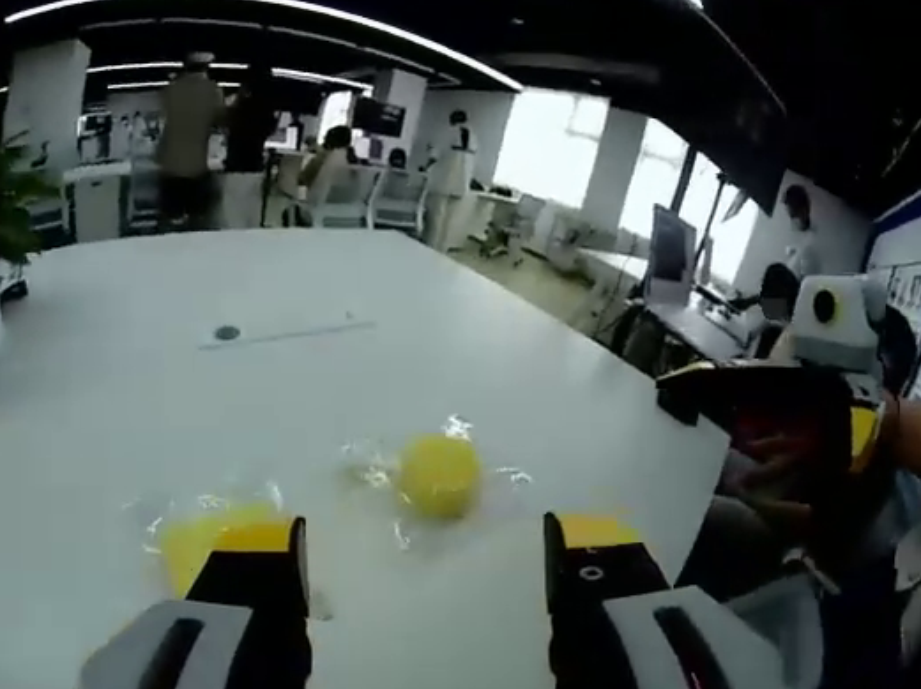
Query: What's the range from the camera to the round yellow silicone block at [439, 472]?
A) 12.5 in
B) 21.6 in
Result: A
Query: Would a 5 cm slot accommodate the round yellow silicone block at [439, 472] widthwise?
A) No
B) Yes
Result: A
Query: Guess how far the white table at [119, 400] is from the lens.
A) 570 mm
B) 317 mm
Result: B
